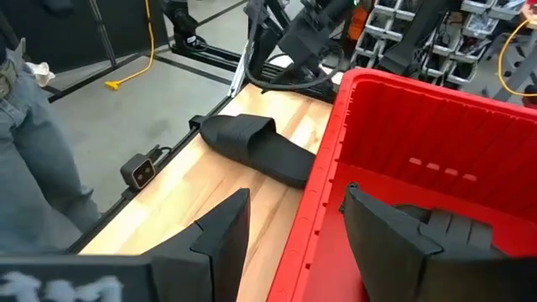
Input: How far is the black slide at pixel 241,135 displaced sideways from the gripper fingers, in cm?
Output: Looks like 6.4 centimetres left.
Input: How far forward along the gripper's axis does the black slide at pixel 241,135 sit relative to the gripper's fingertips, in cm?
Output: 39.4 centimetres forward.
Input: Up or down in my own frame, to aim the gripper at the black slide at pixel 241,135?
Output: Move the gripper down.
